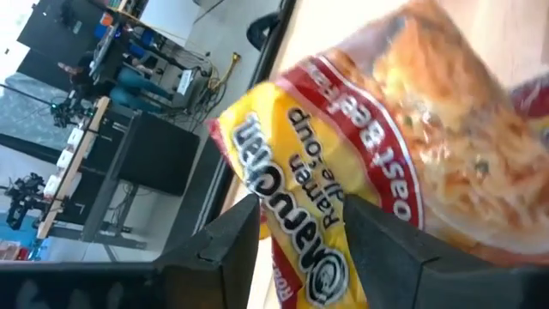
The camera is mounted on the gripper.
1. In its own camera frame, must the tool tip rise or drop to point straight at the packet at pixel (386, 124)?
up
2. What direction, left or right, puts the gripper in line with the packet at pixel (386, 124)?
right
